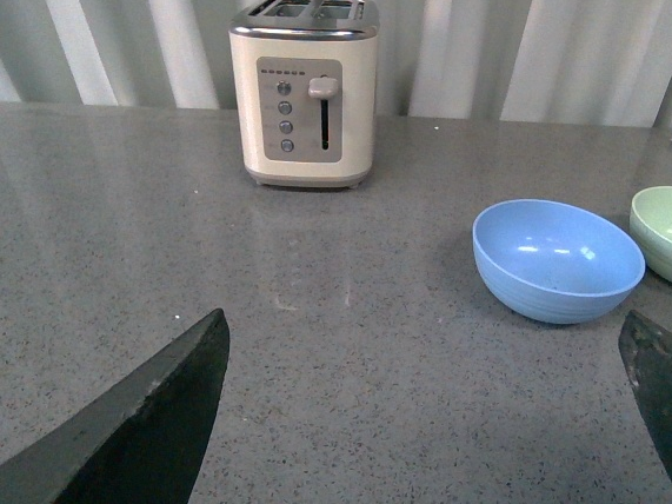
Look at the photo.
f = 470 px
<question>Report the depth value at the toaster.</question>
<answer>Roughly 44.5 cm</answer>
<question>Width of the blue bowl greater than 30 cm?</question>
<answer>Nope</answer>
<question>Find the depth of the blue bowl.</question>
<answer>Roughly 42.2 cm</answer>
